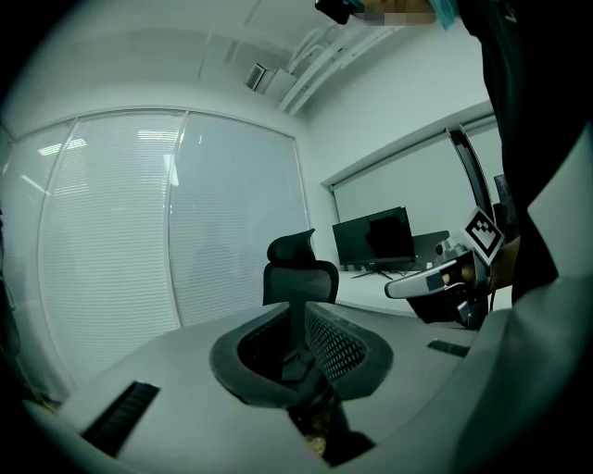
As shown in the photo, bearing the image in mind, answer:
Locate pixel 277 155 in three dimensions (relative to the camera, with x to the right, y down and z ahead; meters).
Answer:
(-0.191, -0.869, 1.382)

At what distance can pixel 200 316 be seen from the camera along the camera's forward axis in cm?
75.7

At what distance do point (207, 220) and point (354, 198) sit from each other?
4.838 ft

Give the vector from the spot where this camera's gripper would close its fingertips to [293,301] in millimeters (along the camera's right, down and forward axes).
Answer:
(-18, 261, 524)

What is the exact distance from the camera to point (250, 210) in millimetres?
1112

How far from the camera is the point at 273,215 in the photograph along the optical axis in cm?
123.7

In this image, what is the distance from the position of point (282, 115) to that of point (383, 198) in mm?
1656

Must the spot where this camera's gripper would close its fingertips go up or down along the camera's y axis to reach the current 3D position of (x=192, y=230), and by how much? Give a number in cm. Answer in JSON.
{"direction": "up", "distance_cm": 8.5}

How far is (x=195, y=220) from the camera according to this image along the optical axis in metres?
0.848

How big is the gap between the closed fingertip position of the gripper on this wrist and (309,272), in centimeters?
51.6

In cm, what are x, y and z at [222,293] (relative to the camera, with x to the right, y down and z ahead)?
(-50.6, 40.2, 87.9)

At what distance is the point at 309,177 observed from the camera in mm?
1599

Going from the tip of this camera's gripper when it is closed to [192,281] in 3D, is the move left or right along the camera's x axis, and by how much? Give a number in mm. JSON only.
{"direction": "left", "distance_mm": 682}

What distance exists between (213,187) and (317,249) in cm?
111.9

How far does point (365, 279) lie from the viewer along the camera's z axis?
100.6 cm

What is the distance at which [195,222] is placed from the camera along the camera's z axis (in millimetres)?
846

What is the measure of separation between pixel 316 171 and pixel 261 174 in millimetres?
782

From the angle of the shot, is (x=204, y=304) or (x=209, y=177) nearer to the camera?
(x=204, y=304)

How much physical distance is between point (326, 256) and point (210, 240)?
3.750ft

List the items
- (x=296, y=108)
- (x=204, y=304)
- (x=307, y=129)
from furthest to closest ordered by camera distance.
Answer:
(x=307, y=129)
(x=296, y=108)
(x=204, y=304)

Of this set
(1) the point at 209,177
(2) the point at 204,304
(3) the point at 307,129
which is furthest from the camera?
(3) the point at 307,129

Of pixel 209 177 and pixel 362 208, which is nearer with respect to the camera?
pixel 209 177

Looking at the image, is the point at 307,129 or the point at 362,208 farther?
the point at 307,129

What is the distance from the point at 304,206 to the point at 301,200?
7.6 centimetres

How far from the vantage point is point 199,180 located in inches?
35.19

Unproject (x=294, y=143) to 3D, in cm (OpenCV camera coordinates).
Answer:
(-1.4, -116.5, 157.3)

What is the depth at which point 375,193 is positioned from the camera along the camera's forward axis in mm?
1305
